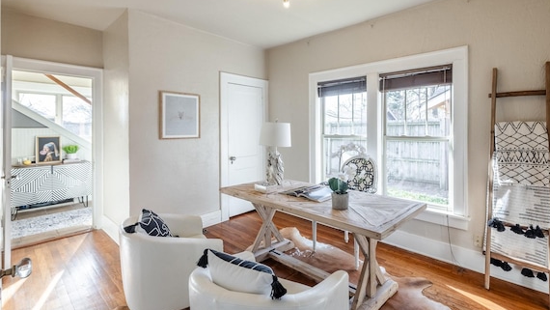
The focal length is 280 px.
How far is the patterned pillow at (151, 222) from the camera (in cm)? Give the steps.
Edge pixels: (123, 229), (172, 235)
Physical size ≈ 34.7 cm
Apparent size = √((172 - 123)² + (235 - 229)²) = 49 px
Depth = focal length × physical size / apparent size = 280 × 34.7 / 49 = 198.3 cm
